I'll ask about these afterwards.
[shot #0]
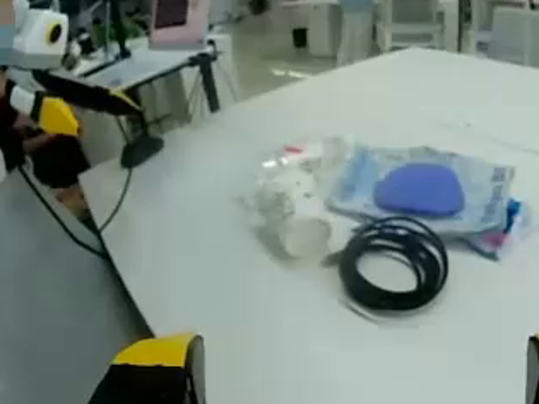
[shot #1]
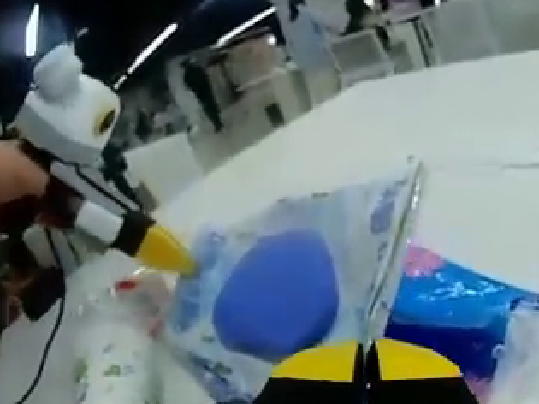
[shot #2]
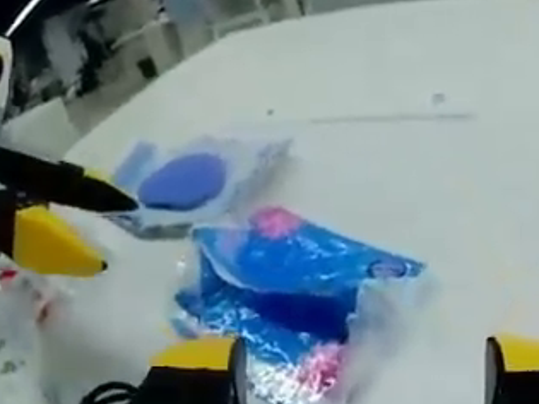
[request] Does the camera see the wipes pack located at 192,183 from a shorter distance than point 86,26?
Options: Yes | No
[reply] Yes
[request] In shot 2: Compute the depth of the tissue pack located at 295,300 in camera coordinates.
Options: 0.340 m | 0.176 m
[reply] 0.176 m
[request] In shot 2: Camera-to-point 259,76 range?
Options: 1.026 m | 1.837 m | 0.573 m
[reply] 0.573 m
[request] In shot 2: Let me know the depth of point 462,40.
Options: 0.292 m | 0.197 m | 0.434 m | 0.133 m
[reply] 0.434 m
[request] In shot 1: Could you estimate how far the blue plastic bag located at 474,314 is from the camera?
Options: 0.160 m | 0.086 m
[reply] 0.160 m
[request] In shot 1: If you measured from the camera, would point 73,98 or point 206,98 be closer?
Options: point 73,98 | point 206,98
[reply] point 73,98
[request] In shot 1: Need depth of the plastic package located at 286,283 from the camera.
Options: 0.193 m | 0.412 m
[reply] 0.193 m
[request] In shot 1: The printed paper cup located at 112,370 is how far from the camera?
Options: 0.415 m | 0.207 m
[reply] 0.207 m
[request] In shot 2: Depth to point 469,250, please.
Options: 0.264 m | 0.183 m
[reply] 0.183 m
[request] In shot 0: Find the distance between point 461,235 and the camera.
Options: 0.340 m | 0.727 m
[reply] 0.340 m
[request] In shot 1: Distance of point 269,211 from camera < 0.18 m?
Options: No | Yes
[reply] No
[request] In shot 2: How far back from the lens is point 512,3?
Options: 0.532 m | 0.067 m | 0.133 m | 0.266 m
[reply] 0.532 m
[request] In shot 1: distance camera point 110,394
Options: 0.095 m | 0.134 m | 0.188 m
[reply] 0.188 m
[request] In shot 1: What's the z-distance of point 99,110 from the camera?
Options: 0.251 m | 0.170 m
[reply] 0.251 m
